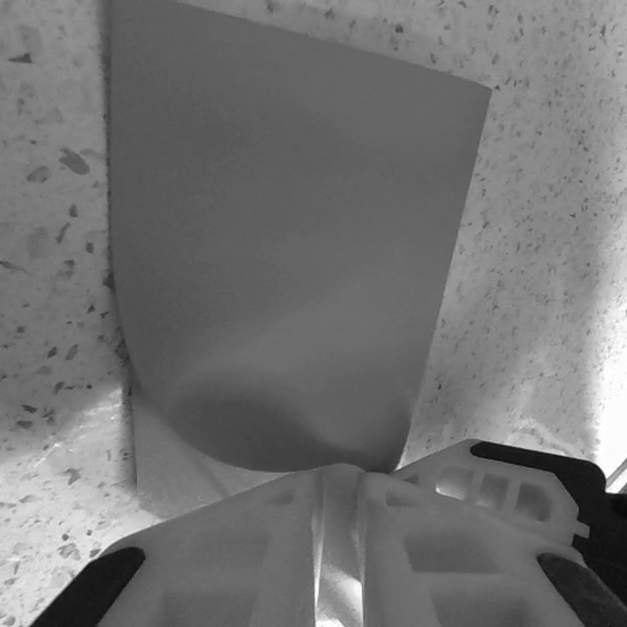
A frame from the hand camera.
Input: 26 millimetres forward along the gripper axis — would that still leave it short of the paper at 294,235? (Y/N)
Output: Y
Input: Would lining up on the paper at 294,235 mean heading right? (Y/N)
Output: N
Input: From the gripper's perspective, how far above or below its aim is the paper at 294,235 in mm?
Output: Up 35 millimetres
